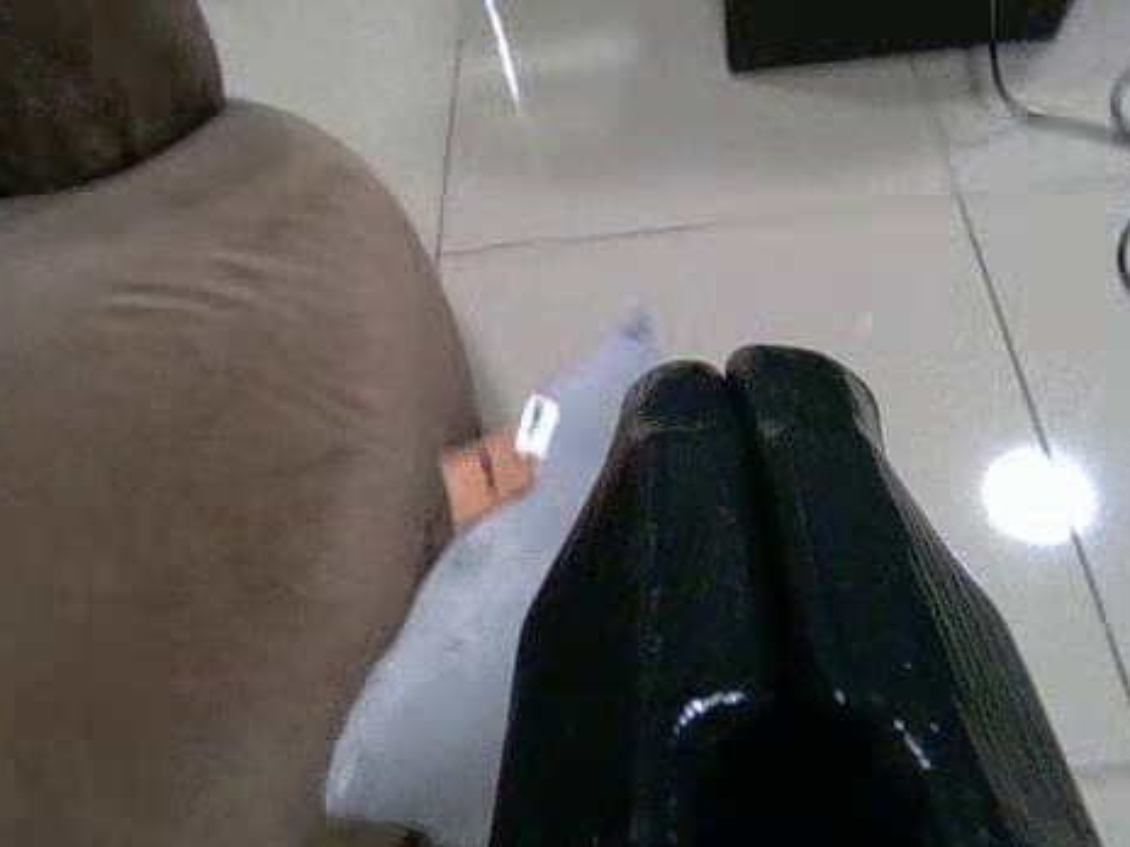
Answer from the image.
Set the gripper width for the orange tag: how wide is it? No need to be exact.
Roughly 5 cm.
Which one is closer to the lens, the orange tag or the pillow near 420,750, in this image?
I'd say the pillow.
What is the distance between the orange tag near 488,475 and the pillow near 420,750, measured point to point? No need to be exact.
Somewhere around 13 cm.
